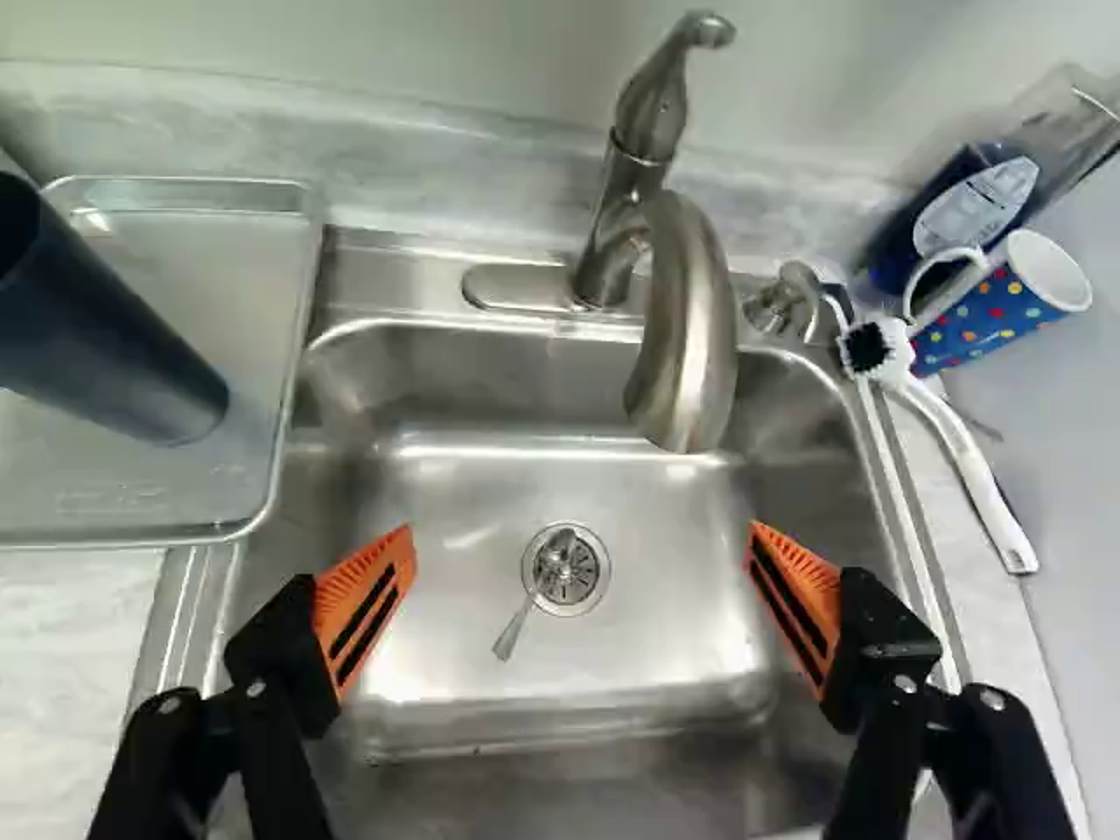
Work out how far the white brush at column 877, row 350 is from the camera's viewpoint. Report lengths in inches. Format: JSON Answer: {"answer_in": 16.3}
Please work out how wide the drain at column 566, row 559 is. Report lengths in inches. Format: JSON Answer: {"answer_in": 4.4}
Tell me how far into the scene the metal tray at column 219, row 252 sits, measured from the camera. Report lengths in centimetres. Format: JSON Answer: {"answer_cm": 36.8}
